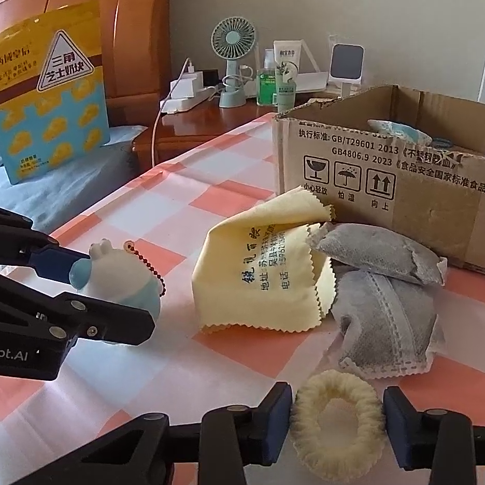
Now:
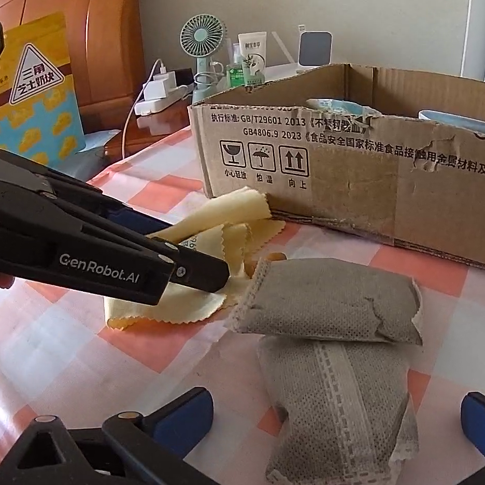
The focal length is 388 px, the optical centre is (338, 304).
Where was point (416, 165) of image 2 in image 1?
out of view
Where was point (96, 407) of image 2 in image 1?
[208, 411]
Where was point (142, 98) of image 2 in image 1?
[170, 95]
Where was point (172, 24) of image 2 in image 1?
[198, 22]
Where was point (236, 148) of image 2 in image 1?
[321, 165]
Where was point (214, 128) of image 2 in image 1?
[299, 143]
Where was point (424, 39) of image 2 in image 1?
[447, 57]
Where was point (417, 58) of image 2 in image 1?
[439, 76]
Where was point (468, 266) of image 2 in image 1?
out of view
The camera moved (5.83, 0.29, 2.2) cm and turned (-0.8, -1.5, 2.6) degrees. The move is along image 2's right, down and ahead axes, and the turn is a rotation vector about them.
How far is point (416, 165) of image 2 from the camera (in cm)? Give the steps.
Same point in image 1: out of view, so can't triangulate
Depth ≈ 19.4 cm
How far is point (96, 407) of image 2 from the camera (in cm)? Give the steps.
Same point in image 1: (208, 411)
Lens distortion: too large to triangulate
Depth ≈ 15.0 cm
